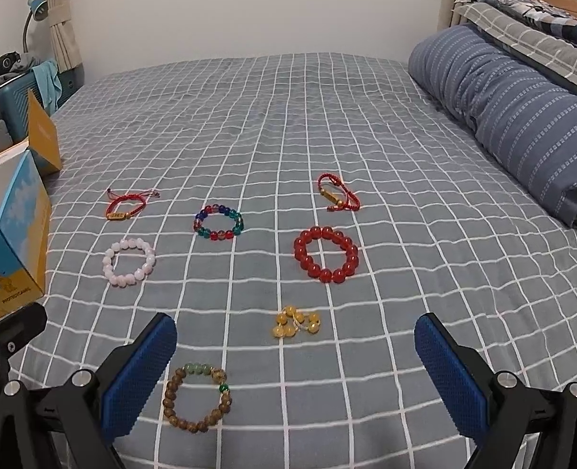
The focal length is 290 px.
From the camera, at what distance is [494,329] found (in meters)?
0.235

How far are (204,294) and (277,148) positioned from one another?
345 mm

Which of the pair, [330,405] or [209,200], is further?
[209,200]

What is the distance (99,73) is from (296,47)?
3.112ft

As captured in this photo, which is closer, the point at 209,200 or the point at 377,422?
the point at 377,422

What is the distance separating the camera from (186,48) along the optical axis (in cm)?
101.1

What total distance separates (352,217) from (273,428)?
26.3 cm

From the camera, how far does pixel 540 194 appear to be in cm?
36.6

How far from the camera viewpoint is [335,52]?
1034 mm

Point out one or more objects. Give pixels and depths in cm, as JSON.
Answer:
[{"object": "grid bedspread", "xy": [386, 125], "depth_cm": 63.9}]

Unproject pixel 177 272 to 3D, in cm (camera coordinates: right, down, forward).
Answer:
(-12.0, 4.1, 29.8)

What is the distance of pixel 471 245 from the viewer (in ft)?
1.051

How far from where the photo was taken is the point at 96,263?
307 millimetres

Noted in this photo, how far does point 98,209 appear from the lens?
1.274 ft

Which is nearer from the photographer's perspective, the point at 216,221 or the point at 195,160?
the point at 216,221

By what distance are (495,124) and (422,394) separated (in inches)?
21.67

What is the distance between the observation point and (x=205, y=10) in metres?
0.904

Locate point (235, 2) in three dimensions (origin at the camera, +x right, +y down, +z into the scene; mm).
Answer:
(-221, -929, 889)
